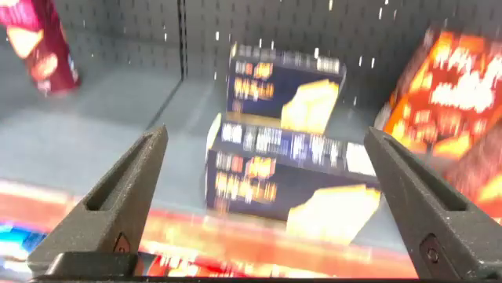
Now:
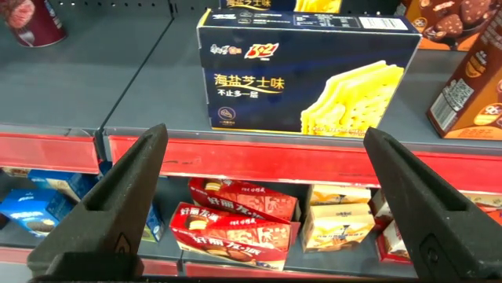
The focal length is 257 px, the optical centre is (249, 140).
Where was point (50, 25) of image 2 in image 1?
[68, 76]
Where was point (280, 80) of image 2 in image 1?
[273, 190]
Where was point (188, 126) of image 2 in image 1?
[184, 206]
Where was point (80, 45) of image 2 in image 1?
[92, 98]
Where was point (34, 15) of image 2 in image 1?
[56, 69]
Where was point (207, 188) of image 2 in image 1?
hidden
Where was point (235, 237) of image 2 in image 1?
out of view
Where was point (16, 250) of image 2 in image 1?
out of view
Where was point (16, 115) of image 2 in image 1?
[22, 171]
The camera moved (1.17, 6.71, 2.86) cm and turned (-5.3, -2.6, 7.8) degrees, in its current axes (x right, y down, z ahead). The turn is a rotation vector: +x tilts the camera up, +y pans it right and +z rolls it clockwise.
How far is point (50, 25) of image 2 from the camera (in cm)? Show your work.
Match in image 1: (68, 76)
Lens distortion: small
With the camera's turn undone = (68, 76) rotated by (5.3, 2.6, -7.8) degrees = (73, 77)
Disparity in y = 77 − 25 = 52 px
Pixels from centre = 77 − 140 = -63 px
Depth = (focal length × move down − pixels from centre × move ahead) / disparity = (257 × 6.71 − (-63) × 2.86) / 52 = (1724.47 − (-180.18)) / 52 = 1904.65 / 52 = 36.6 cm
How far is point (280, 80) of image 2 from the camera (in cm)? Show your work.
Match in image 1: (273, 190)
Lens distortion: small
With the camera's turn undone = (273, 190) rotated by (5.3, 2.6, -7.8) degrees = (289, 162)
Disparity in y = 162 − 80 = 82 px
Pixels from centre = 162 − 140 = 22 px
Depth = (focal length × move down − pixels from centre × move ahead) / disparity = (257 × 6.71 − 22 × 2.86) / 82 = (1724.47 − 62.92) / 82 = 1661.55 / 82 = 20.3 cm
